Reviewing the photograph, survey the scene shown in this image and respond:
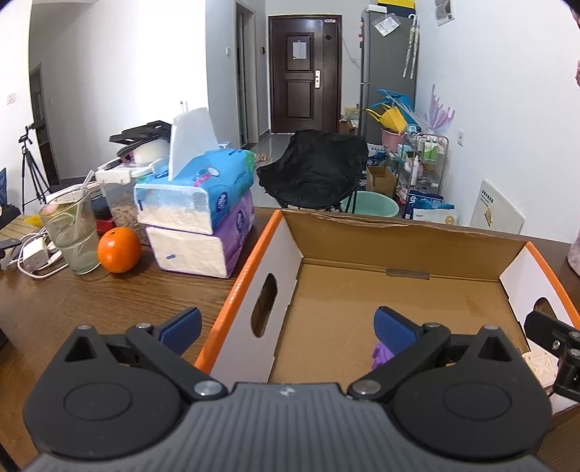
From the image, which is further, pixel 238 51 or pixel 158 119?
pixel 238 51

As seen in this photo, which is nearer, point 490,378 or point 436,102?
point 490,378

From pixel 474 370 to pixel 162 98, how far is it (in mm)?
2925

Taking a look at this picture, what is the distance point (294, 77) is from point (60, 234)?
4463 millimetres

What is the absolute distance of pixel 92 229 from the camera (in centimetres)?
31.5

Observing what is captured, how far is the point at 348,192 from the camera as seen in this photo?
4.347 ft

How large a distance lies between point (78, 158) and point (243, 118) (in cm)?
240.6

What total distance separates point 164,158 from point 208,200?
0.135 m

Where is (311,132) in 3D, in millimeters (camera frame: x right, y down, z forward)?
(137, -655, 1531)

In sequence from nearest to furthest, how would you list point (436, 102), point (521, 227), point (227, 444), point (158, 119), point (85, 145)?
point (227, 444), point (521, 227), point (436, 102), point (158, 119), point (85, 145)

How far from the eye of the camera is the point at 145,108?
229.5cm

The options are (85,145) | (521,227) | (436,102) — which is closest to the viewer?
(521,227)

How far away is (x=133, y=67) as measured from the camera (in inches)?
80.28

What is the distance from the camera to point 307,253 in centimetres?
32.7

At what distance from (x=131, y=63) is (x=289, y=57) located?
2583 mm

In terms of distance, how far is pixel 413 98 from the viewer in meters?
2.272

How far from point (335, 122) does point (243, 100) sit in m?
1.682

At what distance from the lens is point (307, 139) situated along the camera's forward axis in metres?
1.535

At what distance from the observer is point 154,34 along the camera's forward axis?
1.828m

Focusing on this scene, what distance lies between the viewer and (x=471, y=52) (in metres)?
1.033

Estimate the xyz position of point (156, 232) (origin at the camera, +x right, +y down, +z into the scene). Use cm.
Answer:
(-15.2, -1.2, 28.6)

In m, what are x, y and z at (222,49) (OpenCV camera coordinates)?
(-0.697, -2.011, 2.257)

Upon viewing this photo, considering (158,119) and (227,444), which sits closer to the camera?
(227,444)
